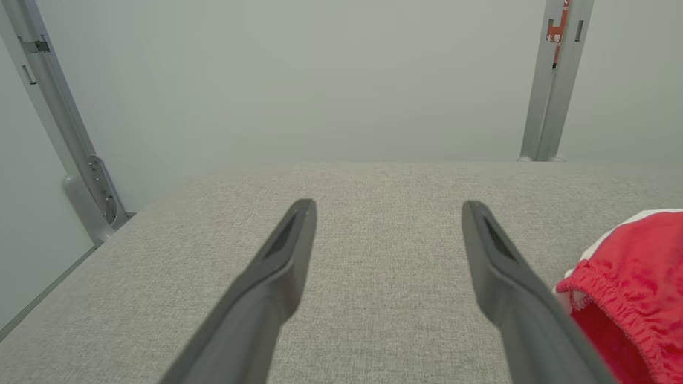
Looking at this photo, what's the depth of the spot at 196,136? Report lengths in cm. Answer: about 81.9 centimetres
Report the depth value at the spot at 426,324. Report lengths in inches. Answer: about 9.1 inches
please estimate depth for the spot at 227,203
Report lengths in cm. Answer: about 40.1 centimetres
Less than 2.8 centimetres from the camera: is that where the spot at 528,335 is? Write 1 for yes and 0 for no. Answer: 0
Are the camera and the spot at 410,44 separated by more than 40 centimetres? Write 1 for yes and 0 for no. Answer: 1
